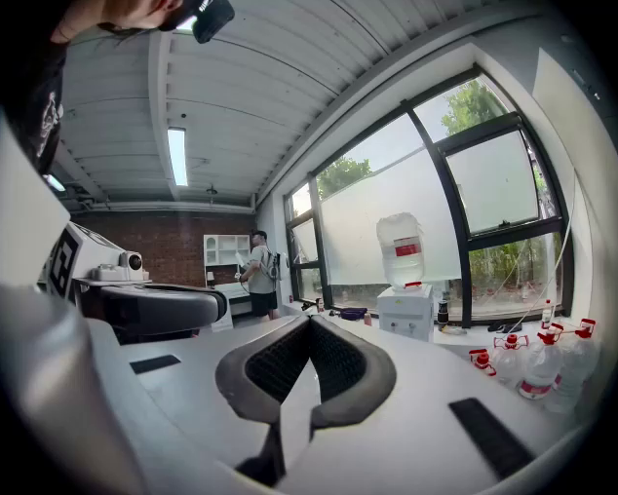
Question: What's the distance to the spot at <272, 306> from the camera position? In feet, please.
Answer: 6.8 ft

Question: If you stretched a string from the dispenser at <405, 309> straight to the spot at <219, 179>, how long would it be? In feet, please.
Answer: 11.2 ft

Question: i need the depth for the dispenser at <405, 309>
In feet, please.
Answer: 2.4 ft

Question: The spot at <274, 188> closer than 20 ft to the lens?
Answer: Yes

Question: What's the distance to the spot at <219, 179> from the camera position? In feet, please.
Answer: 8.3 ft

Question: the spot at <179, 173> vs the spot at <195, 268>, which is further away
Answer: The spot at <195, 268>

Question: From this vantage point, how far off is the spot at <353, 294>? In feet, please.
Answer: 6.1 ft

